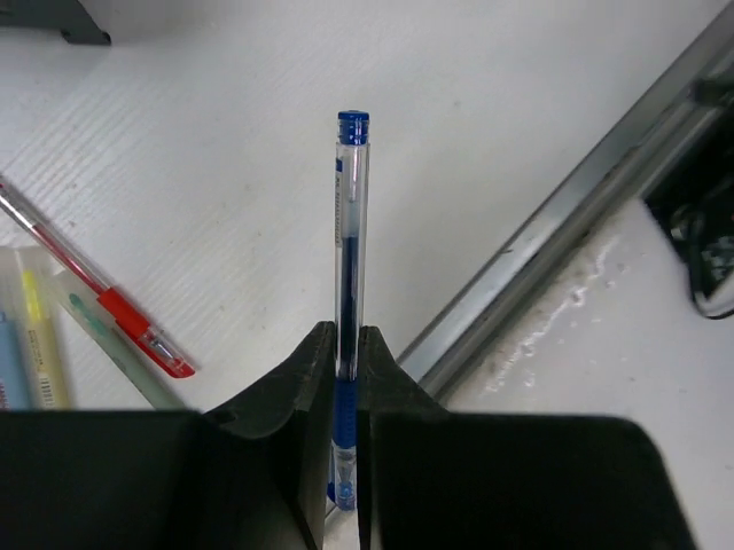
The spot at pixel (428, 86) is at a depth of 275mm.
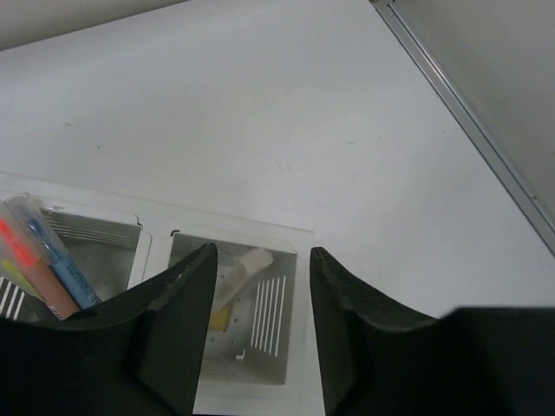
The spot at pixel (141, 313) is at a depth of 75mm.
